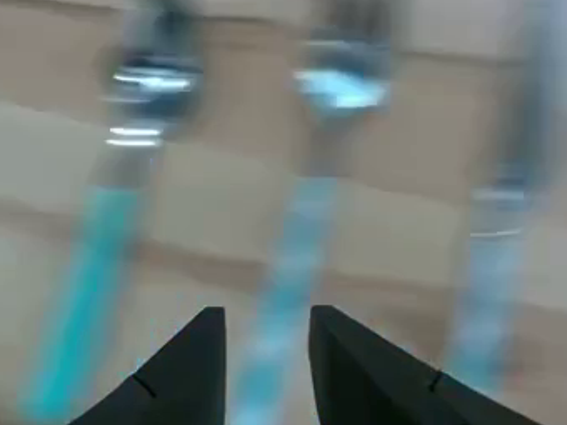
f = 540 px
distance from camera to the point at 332,222 = 228mm.
range to the point at 531,154 = 217mm.
range to the point at 204,255 = 237mm.
range to the point at 472,355 = 219mm.
